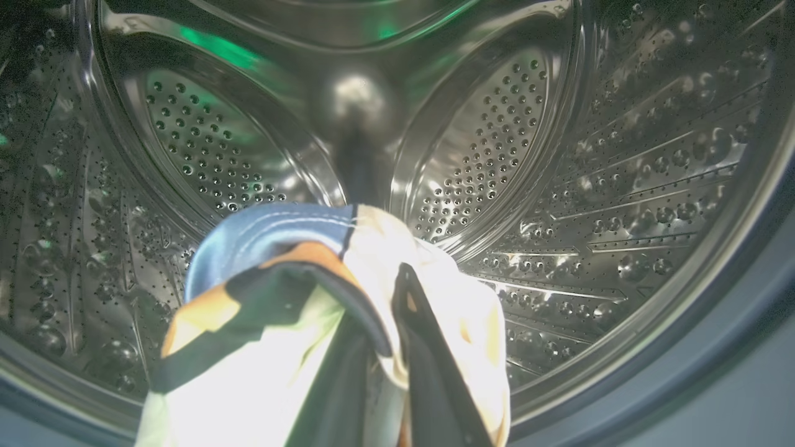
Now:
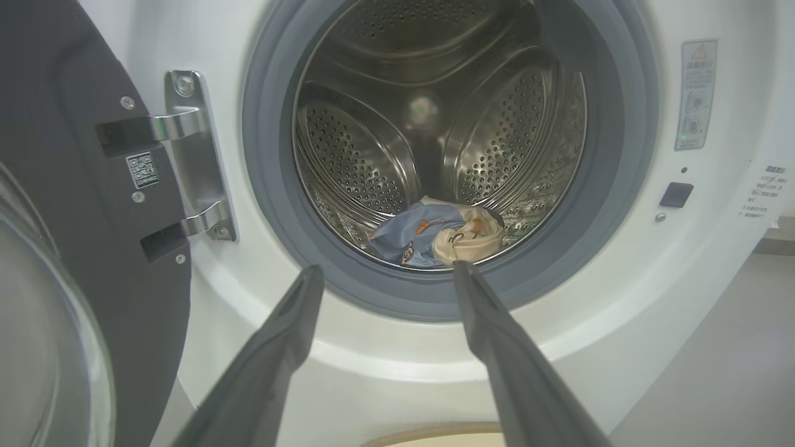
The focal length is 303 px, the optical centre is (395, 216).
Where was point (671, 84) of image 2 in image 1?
out of view
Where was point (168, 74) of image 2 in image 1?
out of view
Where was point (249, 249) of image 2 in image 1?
out of view
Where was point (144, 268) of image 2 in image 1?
out of view
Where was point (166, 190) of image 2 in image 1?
out of view
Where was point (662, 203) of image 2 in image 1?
out of view
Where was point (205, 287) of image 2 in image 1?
out of view
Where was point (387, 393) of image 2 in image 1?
out of view
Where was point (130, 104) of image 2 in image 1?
out of view
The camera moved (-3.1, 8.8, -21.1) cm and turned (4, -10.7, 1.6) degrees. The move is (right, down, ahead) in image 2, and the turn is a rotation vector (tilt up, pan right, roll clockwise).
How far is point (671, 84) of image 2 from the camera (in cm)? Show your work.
In image 1: out of view, so can't triangulate
Estimated depth ≈ 20.7 cm
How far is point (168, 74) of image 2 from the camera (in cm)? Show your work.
In image 1: out of view, so can't triangulate
Estimated depth ≈ 19.9 cm
